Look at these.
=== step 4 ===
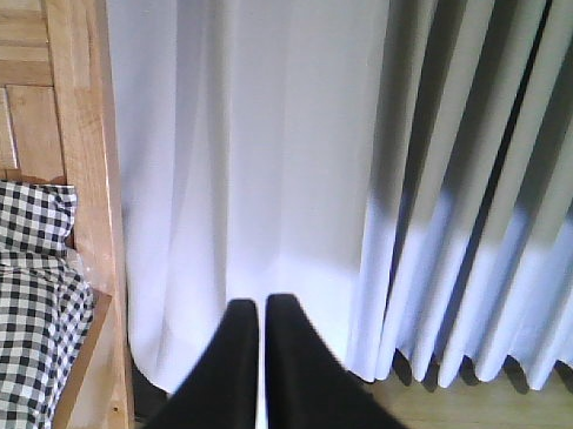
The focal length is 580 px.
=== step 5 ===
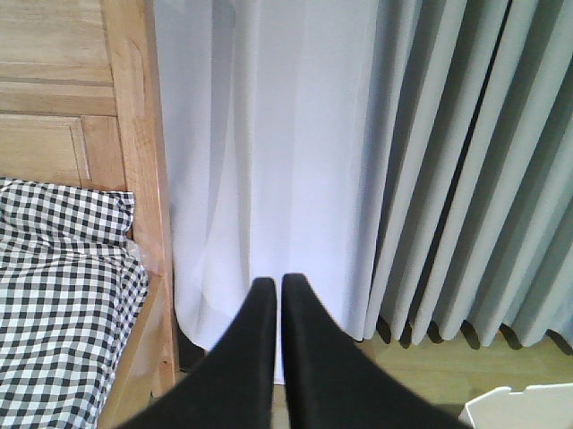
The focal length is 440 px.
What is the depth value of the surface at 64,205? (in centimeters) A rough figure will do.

81 centimetres.

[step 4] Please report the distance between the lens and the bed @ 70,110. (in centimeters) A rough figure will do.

77 centimetres.

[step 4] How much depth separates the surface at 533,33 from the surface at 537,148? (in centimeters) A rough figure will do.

18 centimetres.

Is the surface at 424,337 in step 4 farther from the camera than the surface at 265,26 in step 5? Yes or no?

Yes.

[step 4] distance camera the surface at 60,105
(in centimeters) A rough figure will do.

77 centimetres.

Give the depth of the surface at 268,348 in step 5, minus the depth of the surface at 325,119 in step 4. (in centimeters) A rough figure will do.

-82 centimetres.

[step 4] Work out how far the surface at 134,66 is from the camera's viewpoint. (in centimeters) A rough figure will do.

87 centimetres.

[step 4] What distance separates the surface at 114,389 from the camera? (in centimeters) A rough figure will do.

103 centimetres.

